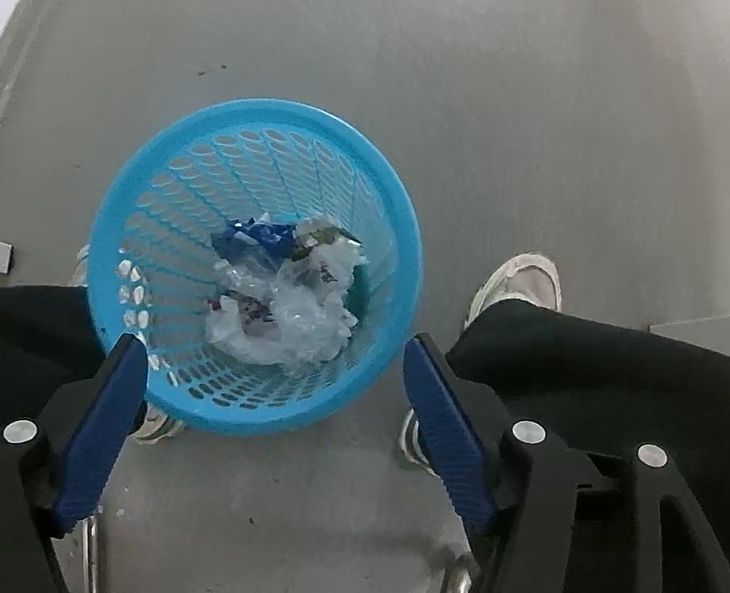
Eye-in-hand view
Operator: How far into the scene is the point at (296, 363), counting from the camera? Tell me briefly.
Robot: From where the picture was taken, the point at (296, 363) is about 0.471 meters away.
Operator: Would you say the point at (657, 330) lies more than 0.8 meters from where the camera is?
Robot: no
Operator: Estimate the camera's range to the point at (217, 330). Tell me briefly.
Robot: The distance between the lens and the point at (217, 330) is 0.464 meters.
